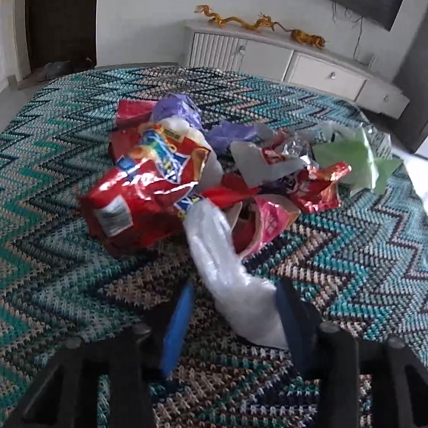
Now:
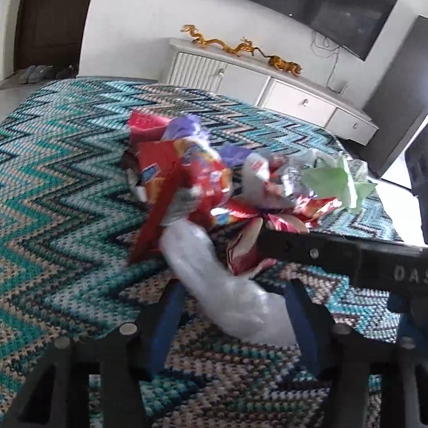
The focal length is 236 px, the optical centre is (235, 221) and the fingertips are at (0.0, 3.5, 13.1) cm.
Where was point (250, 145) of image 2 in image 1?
[257, 121]
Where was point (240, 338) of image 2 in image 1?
[222, 342]
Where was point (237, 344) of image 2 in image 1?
[217, 349]
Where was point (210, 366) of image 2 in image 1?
[182, 371]
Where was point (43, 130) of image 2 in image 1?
[41, 130]
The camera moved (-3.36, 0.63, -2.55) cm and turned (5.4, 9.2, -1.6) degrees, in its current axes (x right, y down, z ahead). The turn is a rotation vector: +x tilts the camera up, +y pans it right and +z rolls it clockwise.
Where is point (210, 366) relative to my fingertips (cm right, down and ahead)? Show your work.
In image 1: (182, 371)
Lens distortion: too large to triangulate
Depth by eye ≈ 12.1 cm
Right of the camera ≈ -1.5 cm
Down from the camera ≈ 8.6 cm
Offset = (right, down, depth) - fingertips = (-1.5, 8.6, 12.1) - (0.0, 3.5, 13.1) = (-1.5, 5.1, -1.0) cm
If I closed now, would that point be between the fingertips? no
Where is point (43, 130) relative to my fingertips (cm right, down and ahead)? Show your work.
In image 1: (41, 130)
Lens distortion: too large to triangulate
Depth by eye ≈ 19.0 cm
Right of the camera ≈ -22.2 cm
Down from the camera ≈ -10.5 cm
Offset = (right, down, depth) - fingertips = (-22.2, -10.5, 19.0) - (0.0, 3.5, 13.1) = (-22.2, -14.0, 5.9) cm
If I closed now, would that point be between the fingertips? no
